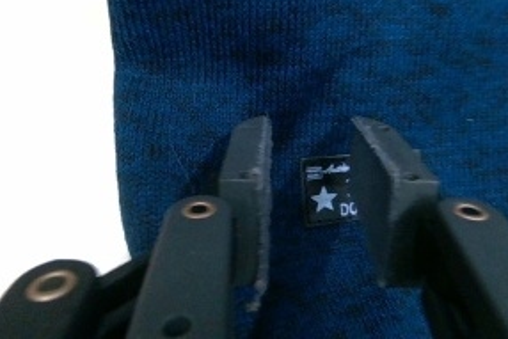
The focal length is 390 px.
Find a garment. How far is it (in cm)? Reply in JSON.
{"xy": [453, 25], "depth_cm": 12.5}
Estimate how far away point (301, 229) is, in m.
0.11
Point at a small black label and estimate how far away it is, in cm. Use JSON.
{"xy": [331, 208], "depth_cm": 11.4}
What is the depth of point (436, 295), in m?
0.07
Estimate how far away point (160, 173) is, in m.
0.10
